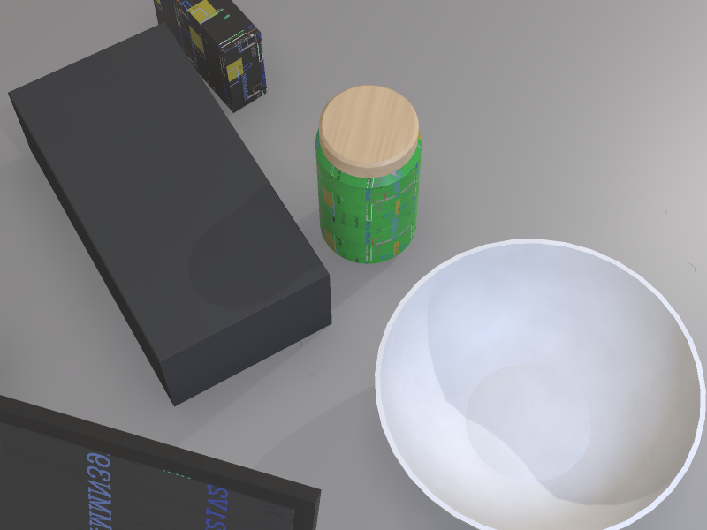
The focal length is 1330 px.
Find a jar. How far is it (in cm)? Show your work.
Location: (368, 173)
Opposite edges: (317, 174), (419, 174)
Size in pixels = 419 - 317 = 102 px
Actual size ≈ 6.1 cm
Distance = focal length * actual size / size in pixels = 1330 * 6.1 / 102 = 79.5 cm
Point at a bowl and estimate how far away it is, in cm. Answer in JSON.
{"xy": [540, 389], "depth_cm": 81.6}
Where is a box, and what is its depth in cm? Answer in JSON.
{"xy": [218, 47], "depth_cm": 86.3}
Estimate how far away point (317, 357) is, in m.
0.83
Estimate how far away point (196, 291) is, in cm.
77.7
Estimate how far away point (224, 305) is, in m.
0.77
